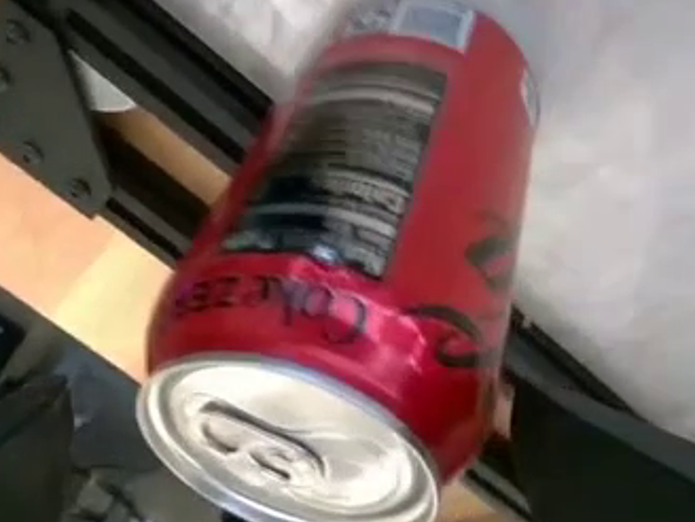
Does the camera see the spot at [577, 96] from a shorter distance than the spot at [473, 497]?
yes
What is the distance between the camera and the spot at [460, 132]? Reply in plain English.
In this image, the depth of the spot at [460, 132] is roughly 14.1 cm.
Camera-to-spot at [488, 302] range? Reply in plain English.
Relative to the camera, the spot at [488, 302] sits at a depth of 12.1 cm.
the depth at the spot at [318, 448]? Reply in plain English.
The spot at [318, 448] sits 10.9 cm from the camera.
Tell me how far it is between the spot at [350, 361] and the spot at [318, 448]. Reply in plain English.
distance from the spot at [350, 361] to the spot at [318, 448] is roughly 1.9 cm
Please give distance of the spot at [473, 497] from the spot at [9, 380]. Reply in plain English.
Taking depth into account, the spot at [473, 497] and the spot at [9, 380] are 181.5 cm apart.
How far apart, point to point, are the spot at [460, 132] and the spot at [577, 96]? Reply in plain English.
The estimated distance from the spot at [577, 96] to the spot at [460, 132] is 6.6 cm.
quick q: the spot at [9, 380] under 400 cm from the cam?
yes
